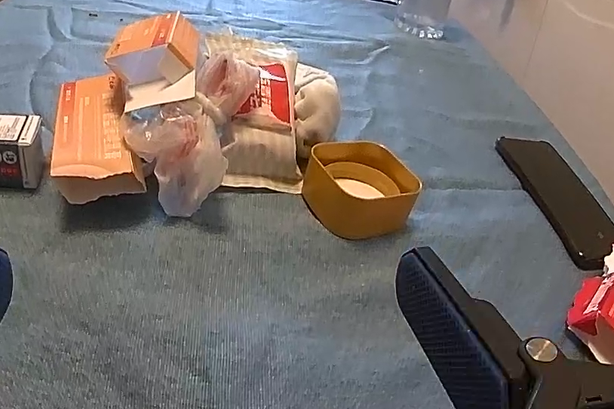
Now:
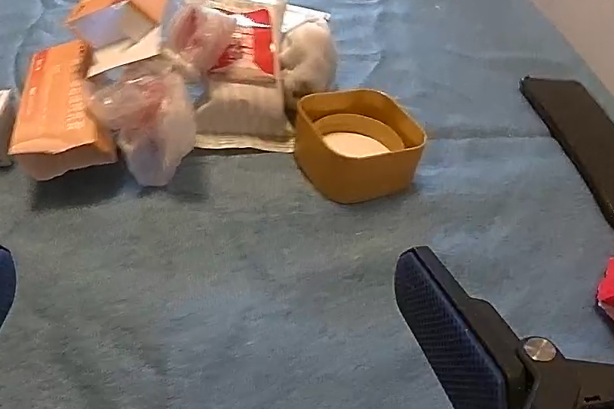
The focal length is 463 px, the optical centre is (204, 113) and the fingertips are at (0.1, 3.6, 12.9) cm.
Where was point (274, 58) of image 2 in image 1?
[290, 108]
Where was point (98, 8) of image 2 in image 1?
[136, 49]
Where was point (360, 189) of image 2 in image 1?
[363, 228]
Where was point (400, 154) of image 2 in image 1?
[399, 198]
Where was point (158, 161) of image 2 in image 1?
[185, 194]
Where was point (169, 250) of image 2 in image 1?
[198, 274]
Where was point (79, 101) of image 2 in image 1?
[114, 133]
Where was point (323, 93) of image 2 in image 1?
[330, 143]
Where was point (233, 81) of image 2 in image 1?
[253, 126]
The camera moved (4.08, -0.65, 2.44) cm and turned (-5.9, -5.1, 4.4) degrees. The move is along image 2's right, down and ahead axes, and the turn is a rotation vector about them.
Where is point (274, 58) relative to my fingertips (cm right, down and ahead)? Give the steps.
Same point in image 1: (290, 108)
Lens distortion: small
Without the rotation = (290, 108) rotated by (5.9, 5.1, -4.4) degrees = (332, 51)
Disparity in x = 332 - 274 = 58 px
Pixels from centre = 332 - 204 = 128 px
Depth = (focal length * move right - pixels from centre * move ahead) / disparity = (463 * 4.08 - 128 * 2.44) / 58 = (1889.04 - 312.32) / 58 = 1576.72 / 58 = 27.2 cm
Right of the camera = (x - centre x) * depth / focal length = (274 - 204) * 27.2 / 463 = 4.1 cm
Down from the camera = (y - centre y) * depth / focal length = (58 - 113) * 27.2 / 463 = -3.2 cm
Offset = (right, down, depth) - fingertips = (4.1, -3.2, 27.2) - (0.1, 3.6, 12.9) = (4.0, -6.8, 14.3) cm
If I closed now, would that point be between the fingertips? no
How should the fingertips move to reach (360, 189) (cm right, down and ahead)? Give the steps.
Same point in image 1: (363, 228)
Lens distortion: too large to triangulate
Estimated depth ≈ 23.2 cm
Right of the camera ≈ 8.2 cm
Down from the camera ≈ 4.0 cm
Offset = (right, down, depth) - fingertips = (8.2, 4.0, 23.2) - (0.1, 3.6, 12.9) = (8.1, 0.4, 10.3) cm
If I closed now, would that point be between the fingertips? no
